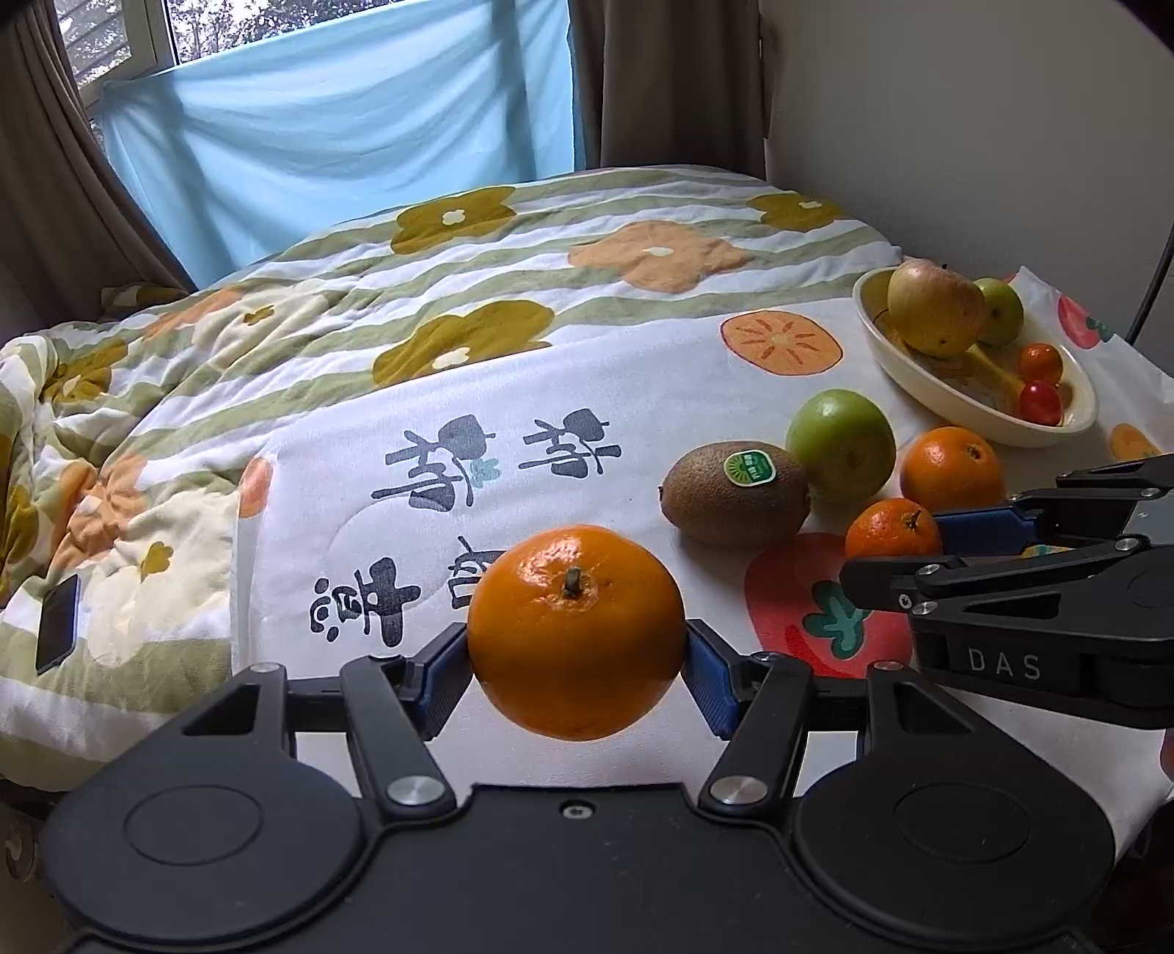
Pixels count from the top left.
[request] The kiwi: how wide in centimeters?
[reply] 4.5 cm
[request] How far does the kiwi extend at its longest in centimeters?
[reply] 6.4 cm
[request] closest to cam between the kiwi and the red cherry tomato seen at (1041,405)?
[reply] the kiwi
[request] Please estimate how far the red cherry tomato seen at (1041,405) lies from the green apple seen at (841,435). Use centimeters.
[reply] 18.9 cm
